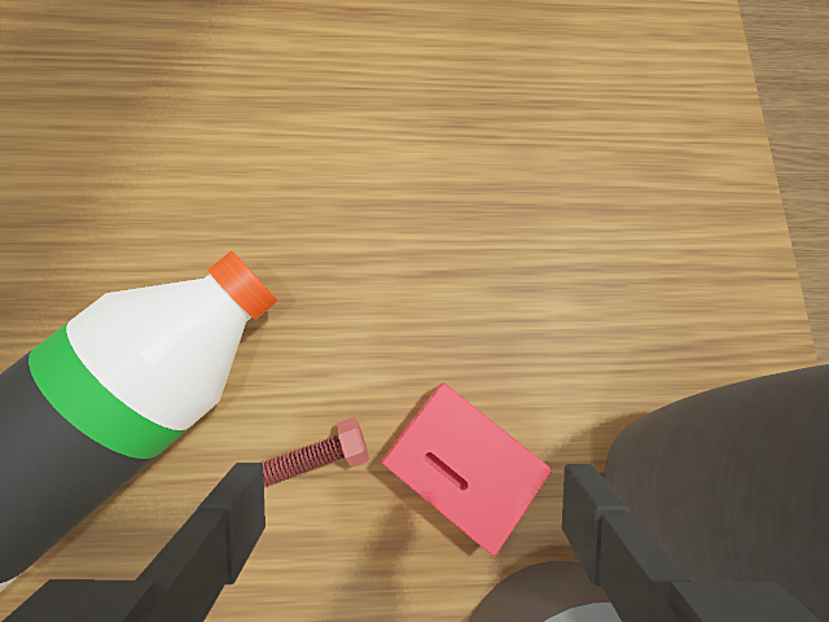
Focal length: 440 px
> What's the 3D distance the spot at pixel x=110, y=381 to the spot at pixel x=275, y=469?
7.7 centimetres
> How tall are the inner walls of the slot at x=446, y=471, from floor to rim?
0.7 centimetres
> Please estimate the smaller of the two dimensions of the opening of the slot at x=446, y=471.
0.4 centimetres
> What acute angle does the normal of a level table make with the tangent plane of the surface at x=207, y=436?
90°
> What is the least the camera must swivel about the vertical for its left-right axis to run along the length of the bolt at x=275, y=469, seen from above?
19°
